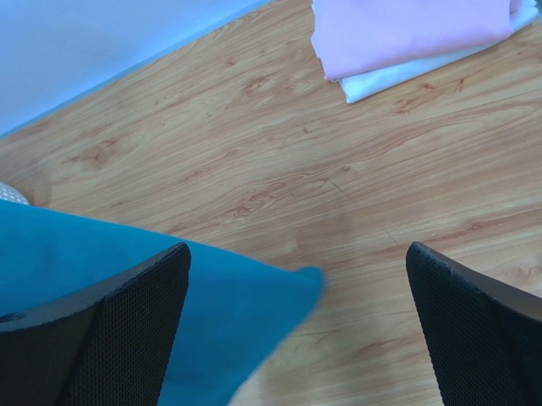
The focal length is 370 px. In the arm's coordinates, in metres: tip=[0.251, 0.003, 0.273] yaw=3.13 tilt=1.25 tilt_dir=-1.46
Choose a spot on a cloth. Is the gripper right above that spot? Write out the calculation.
Cloth: pixel (365, 83)
Where the gripper would land: (392, 297)
Gap right in the picture ~ -0.006 m
Gap up in the picture ~ 0.255 m
Picture right, in the arm's axes = (cos(yaw), sin(yaw)) = (cos(3.13), sin(3.13)) = (-1.000, 0.012)
Picture up, in the arm's axes = (-sin(yaw), cos(yaw)) = (-0.012, -1.000)
Move = gap right * picture right + gap up * picture up = -0.006 * (-1.000, 0.012) + 0.255 * (-0.012, -1.000) = (0.003, -0.255) m
Goal = tip + move = (0.251, 0.003) + (0.003, -0.255) = (0.254, -0.252) m
Distance to move = sqrt(0.003**2 + (-0.255)**2) = 0.255 m
Lined up (within 0.02 m)? 0.255 >= 0.02, so no
